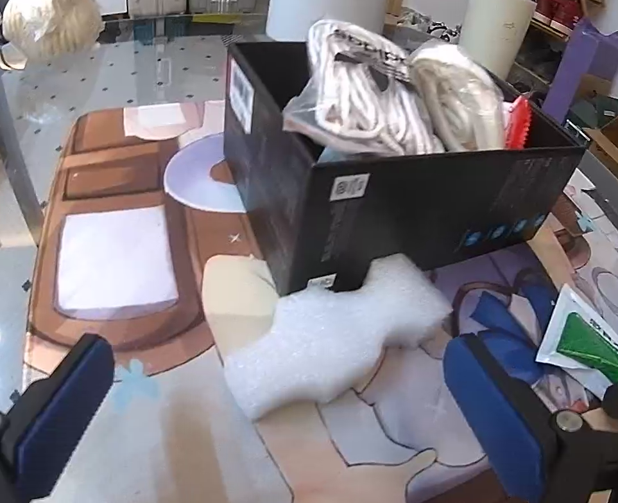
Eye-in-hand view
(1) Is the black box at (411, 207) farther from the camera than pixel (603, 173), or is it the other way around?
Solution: Pixel (603, 173).
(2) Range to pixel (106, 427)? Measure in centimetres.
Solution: 12.0 centimetres.
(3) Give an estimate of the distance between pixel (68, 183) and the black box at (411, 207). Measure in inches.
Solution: 7.4 inches.
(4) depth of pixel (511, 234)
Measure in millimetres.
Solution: 213 millimetres.
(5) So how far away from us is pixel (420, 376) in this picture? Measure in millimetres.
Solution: 159 millimetres.
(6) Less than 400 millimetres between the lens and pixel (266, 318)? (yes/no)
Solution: Yes.
